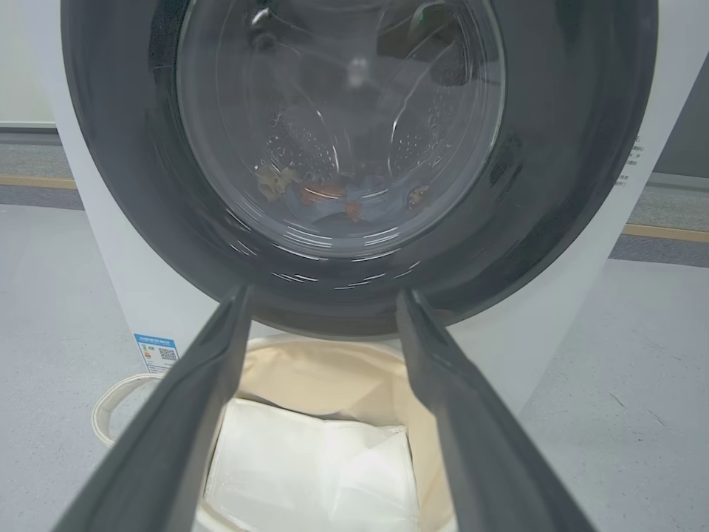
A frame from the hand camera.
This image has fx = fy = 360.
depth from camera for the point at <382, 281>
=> approx. 41.0 centimeters
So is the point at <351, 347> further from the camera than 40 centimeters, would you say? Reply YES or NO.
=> YES
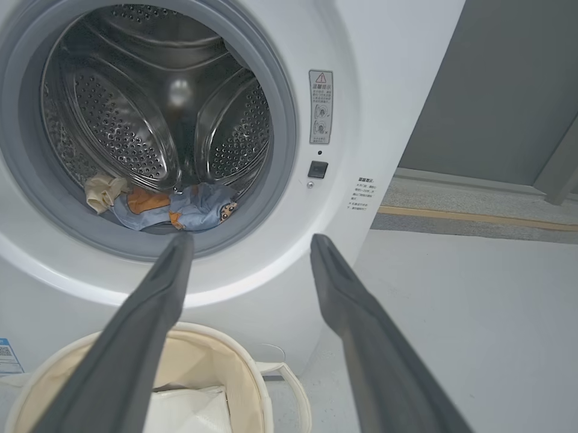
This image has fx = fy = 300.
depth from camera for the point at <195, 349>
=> approx. 46.6 centimeters
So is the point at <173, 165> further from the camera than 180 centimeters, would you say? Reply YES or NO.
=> NO
